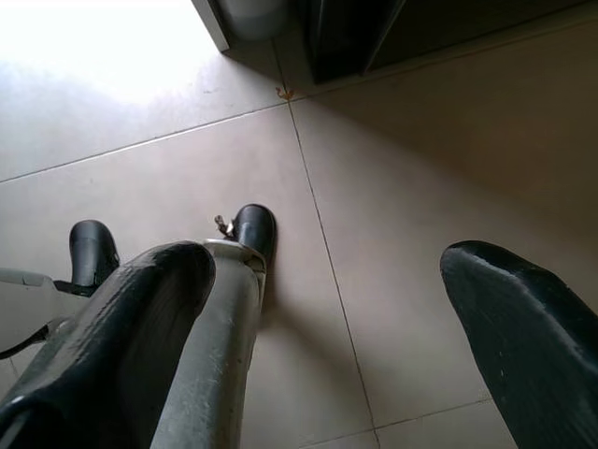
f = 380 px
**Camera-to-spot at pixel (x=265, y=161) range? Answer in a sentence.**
The depth is 24.7 in.

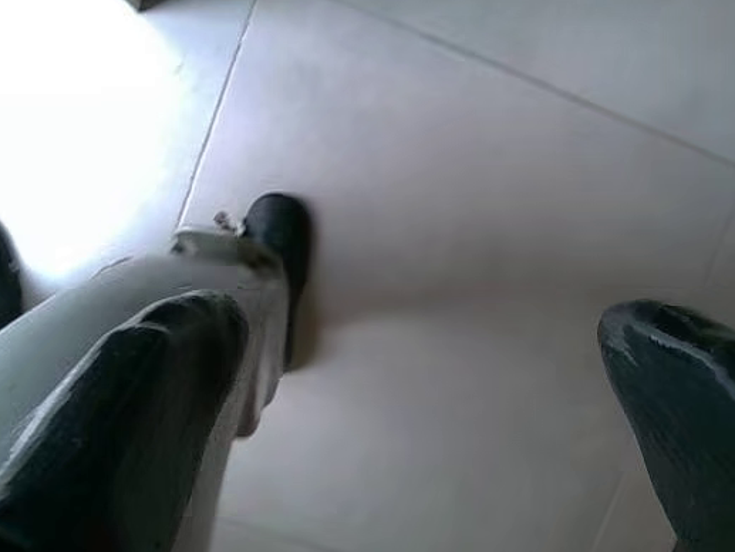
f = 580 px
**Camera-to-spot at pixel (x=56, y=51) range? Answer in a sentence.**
The depth is 22.4 in.

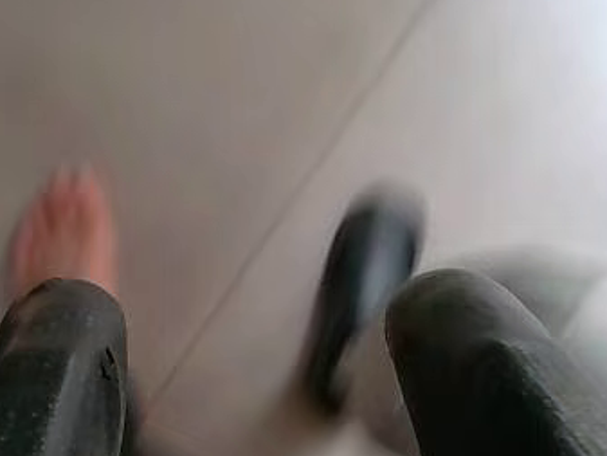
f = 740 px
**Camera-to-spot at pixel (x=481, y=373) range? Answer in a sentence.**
The depth is 3.0 in.

